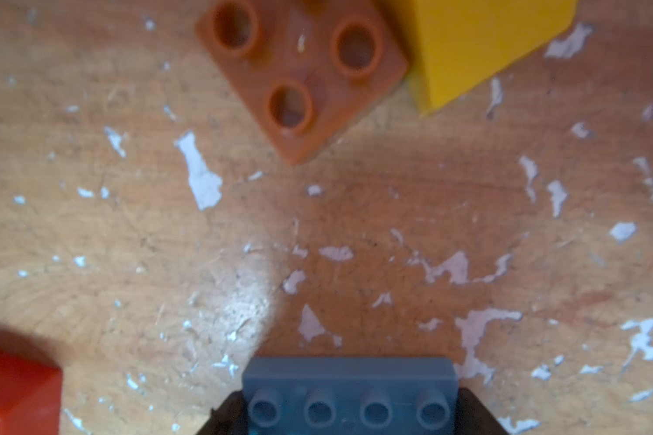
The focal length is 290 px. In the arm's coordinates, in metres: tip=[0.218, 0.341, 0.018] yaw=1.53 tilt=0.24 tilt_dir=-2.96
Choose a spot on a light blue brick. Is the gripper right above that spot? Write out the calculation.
Light blue brick: pixel (349, 376)
Going straight down, the gripper lands at: (352, 405)
Gap right in the image ≈ -0.001 m
Gap up in the image ≈ 0.016 m
Image right, in the arm's axes = (cos(yaw), sin(yaw)) = (cos(1.53), sin(1.53)) = (0.041, 0.999)
Image up, in the arm's axes = (-sin(yaw), cos(yaw)) = (-0.999, 0.041)
Move = gap right × image right + gap up × image up = -0.001 × (0.041, 0.999) + 0.016 × (-0.999, 0.041) = (-0.016, 0.000) m
Target = tip + move = (0.218, 0.341) + (-0.016, 0.000) = (0.202, 0.341) m
Distance to move = √((-0.016)² + 0.000²) = 0.016 m
Lined up (within 0.02 m)? 0.016 < 0.02, so yes
